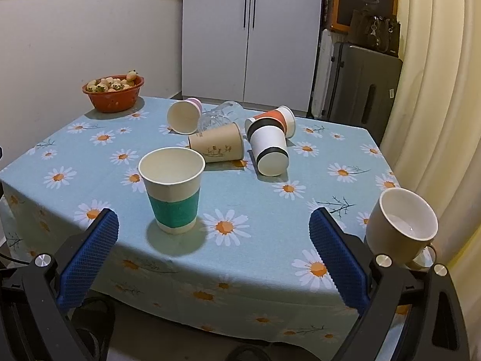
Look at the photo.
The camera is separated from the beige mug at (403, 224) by 25.3cm.
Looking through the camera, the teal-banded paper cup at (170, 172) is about 29.2cm away.
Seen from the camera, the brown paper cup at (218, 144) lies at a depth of 39.6cm.
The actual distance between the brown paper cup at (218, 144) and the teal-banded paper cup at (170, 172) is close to 12.6cm.
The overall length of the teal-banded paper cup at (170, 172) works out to 10.4cm.
